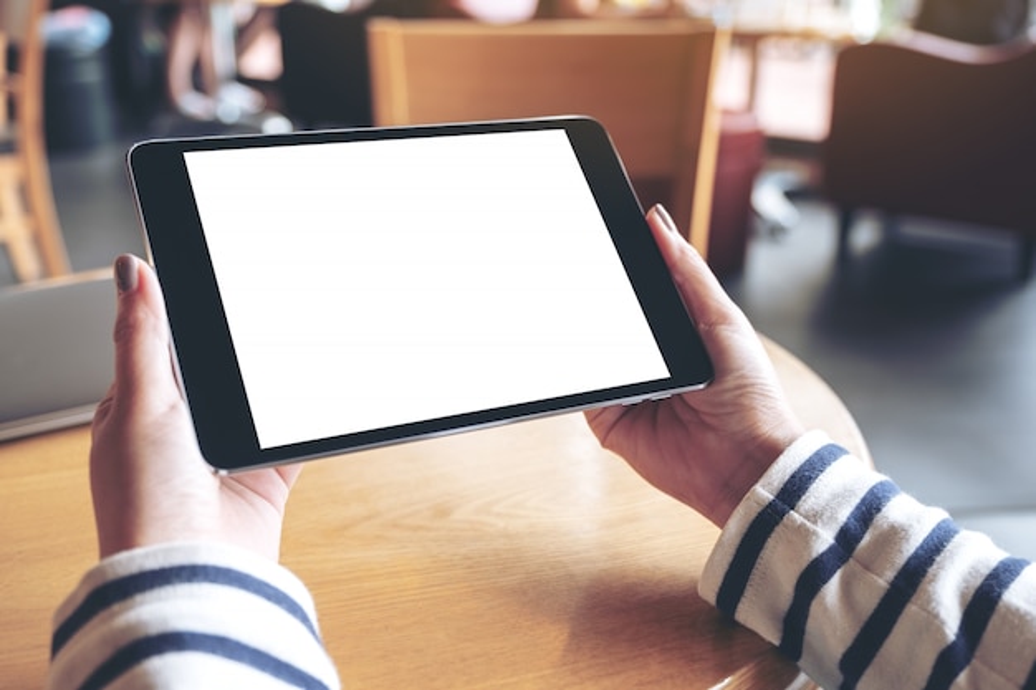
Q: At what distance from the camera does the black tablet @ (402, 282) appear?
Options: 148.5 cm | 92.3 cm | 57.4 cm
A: 57.4 cm
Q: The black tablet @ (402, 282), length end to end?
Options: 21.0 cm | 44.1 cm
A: 21.0 cm
